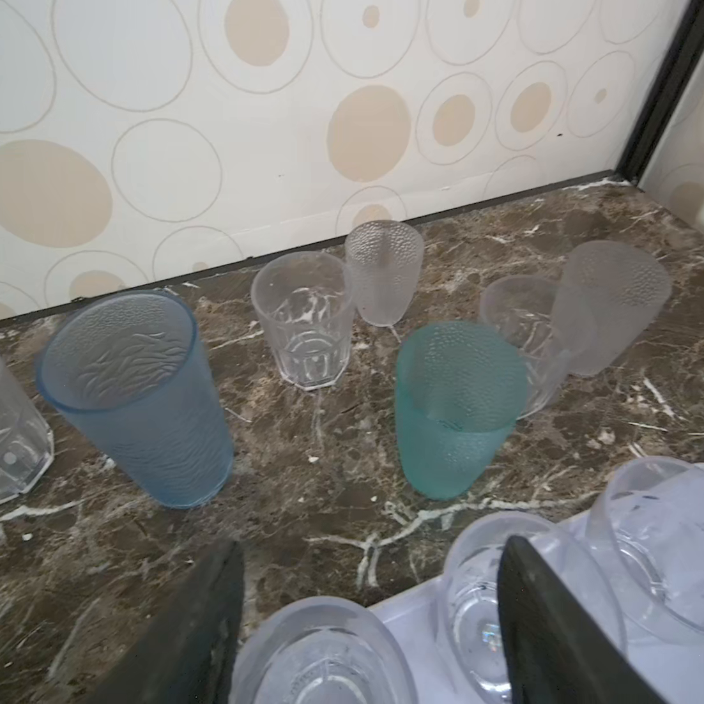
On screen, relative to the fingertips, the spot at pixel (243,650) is lower.
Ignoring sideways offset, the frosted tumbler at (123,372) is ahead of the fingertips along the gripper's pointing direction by 18 centimetres.
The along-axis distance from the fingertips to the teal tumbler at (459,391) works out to 15 centimetres.
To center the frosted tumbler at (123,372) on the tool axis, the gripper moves 16 centimetres to the left and 7 centimetres down.
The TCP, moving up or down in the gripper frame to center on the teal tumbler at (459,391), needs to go 6 centimetres down.
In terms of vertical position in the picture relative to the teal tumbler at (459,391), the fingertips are further down.
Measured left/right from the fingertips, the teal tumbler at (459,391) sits 6 centimetres to the right.
